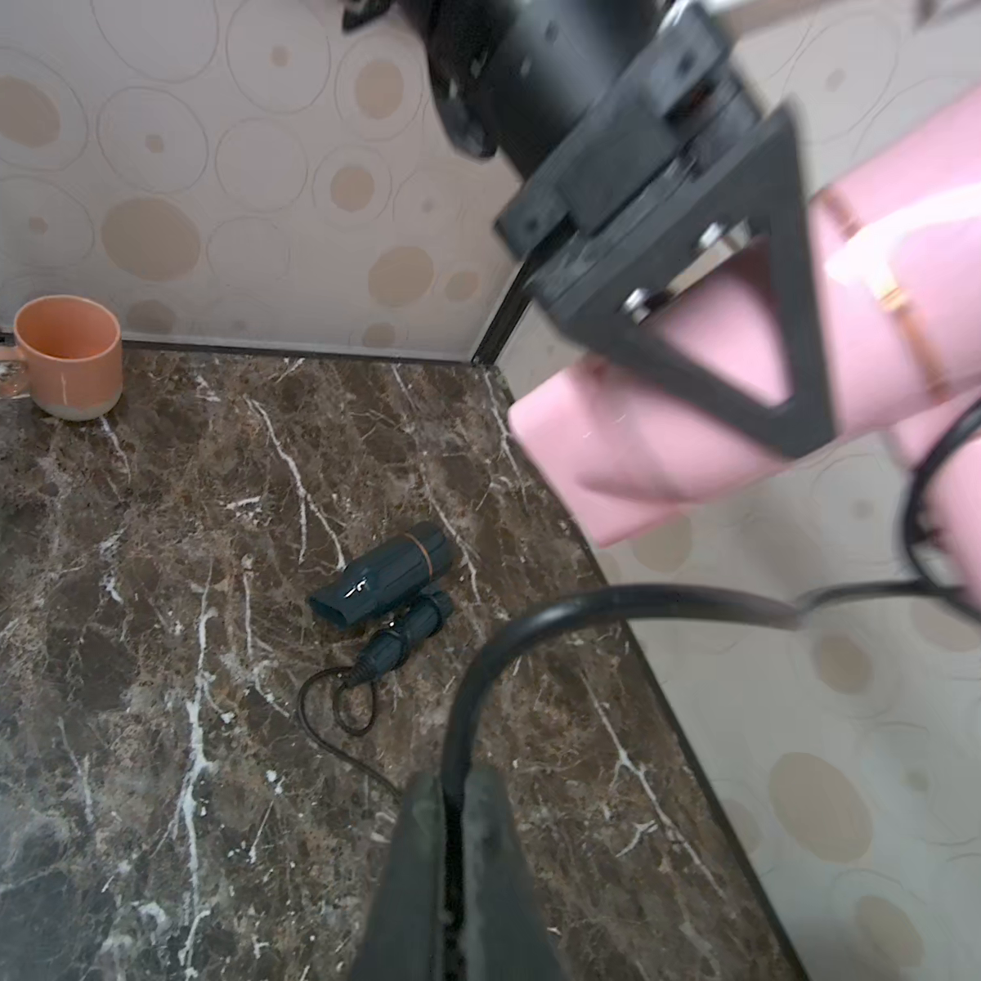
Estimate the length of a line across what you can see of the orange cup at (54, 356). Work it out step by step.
Actual size: about 11.2 cm
Endpoints: (38, 406), (75, 297)
Size in pixels = sqrt((75 - 38)^2 + (406 - 297)^2) = 115 px
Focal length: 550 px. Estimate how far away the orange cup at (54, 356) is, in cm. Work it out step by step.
Depth = focal length * actual size / size in pixels = 550 * 11.2 / 115 = 53.6 cm
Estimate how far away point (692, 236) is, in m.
0.134
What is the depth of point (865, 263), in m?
0.140
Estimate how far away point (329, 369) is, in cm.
80.6
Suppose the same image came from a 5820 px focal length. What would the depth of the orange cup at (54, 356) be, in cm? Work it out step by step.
Depth = focal length * actual size / size in pixels = 5820 * 11.2 / 115 = 566.8 cm
